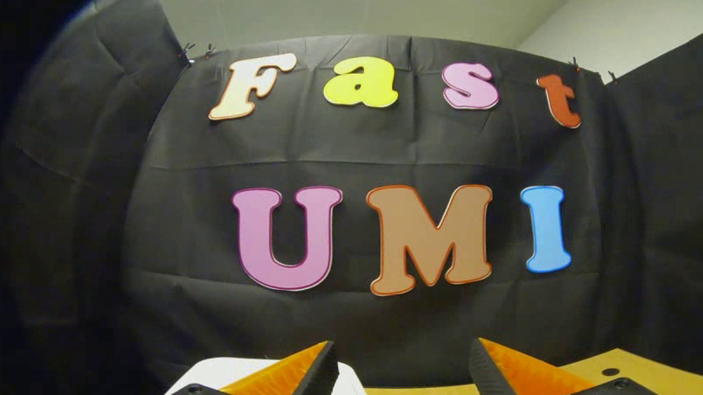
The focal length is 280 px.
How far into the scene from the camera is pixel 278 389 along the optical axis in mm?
82

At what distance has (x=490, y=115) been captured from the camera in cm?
73.8

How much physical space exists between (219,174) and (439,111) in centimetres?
70.2

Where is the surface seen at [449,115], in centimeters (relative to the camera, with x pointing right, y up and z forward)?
(28.7, 29.0, 76.4)

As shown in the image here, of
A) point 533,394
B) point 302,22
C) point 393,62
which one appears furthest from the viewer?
point 302,22

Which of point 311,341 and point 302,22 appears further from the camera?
point 302,22

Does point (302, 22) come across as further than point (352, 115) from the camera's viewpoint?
Yes

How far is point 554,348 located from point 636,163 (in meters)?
0.779

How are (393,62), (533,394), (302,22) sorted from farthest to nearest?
1. (302,22)
2. (393,62)
3. (533,394)

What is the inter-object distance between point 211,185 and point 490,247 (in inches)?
32.91

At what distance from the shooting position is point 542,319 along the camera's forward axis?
568 mm

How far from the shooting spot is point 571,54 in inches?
38.99

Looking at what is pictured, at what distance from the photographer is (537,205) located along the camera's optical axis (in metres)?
0.639

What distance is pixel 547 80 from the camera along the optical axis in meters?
0.740

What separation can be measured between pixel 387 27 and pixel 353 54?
1.305 meters

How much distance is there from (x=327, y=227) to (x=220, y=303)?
414 mm

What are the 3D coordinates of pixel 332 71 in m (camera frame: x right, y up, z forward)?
(-0.085, 0.492, 0.862)

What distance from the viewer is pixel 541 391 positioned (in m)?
0.057

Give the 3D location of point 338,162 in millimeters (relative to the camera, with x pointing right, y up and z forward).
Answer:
(-38, 108, 751)

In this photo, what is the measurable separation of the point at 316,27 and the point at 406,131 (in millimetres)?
1788

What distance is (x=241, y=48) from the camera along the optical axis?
94.0 centimetres

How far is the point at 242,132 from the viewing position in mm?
803
